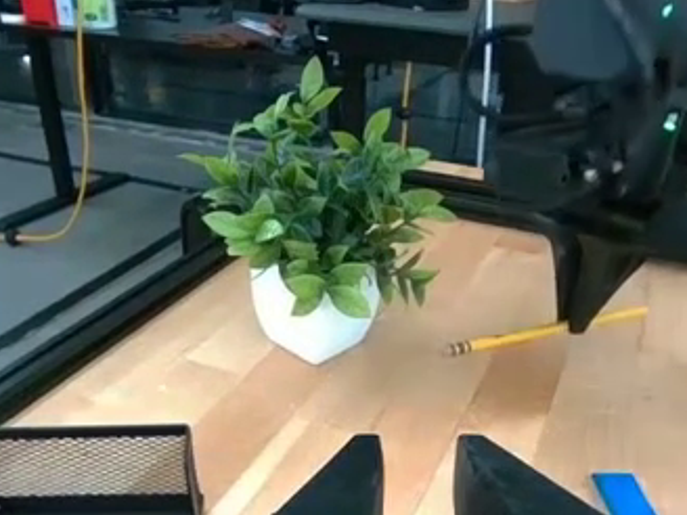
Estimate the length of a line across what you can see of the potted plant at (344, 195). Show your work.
Physical size ~ 13.0 cm
Edges: (245, 256), (420, 149)
Size in pixels = sqrt((420 - 245)**2 + (256 - 149)**2) = 205 px
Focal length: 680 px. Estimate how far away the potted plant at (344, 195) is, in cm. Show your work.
Distance = focal length * physical size / size in pixels = 680 * 13.0 / 205 = 43.1 cm
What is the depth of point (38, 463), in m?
0.33
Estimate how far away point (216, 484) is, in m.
0.36
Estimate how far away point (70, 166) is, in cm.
304.6
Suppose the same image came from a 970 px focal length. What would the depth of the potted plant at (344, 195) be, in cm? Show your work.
Distance = focal length * physical size / size in pixels = 970 * 13.0 / 205 = 61.5 cm
